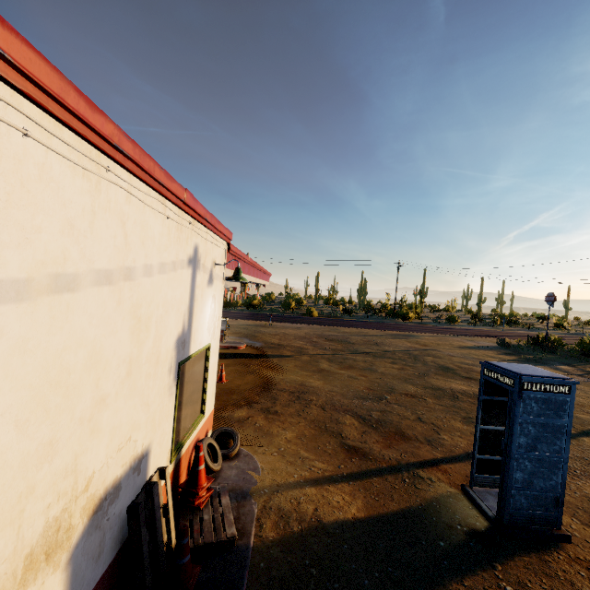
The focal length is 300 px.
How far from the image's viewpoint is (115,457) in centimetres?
304

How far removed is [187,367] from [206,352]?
1.04m

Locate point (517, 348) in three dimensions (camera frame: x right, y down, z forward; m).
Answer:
(18.44, 4.39, 24.44)

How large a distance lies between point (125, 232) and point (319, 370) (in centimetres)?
1262

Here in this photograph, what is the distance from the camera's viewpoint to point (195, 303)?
5145 mm

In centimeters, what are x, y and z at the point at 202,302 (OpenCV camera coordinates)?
(-173, 15, 551)

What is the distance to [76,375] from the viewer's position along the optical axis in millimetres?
2355

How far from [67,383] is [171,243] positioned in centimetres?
216

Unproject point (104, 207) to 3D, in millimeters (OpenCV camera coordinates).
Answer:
(-1626, -744, 2520)

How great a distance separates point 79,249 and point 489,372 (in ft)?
21.8

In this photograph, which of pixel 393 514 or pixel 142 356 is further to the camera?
pixel 393 514

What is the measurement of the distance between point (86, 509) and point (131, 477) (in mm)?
797

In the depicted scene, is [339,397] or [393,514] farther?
[339,397]

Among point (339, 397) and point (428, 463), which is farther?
point (339, 397)

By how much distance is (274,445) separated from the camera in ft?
23.5

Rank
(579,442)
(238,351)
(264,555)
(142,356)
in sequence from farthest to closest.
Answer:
(238,351), (579,442), (264,555), (142,356)

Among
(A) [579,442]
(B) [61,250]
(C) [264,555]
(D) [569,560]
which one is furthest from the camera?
(A) [579,442]

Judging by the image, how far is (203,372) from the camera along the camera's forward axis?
6.19 m

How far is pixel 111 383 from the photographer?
2.84m

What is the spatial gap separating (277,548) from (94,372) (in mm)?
3866

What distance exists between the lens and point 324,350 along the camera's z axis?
1892cm

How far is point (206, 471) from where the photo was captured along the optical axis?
18.5 ft

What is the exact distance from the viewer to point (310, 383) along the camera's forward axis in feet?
40.0
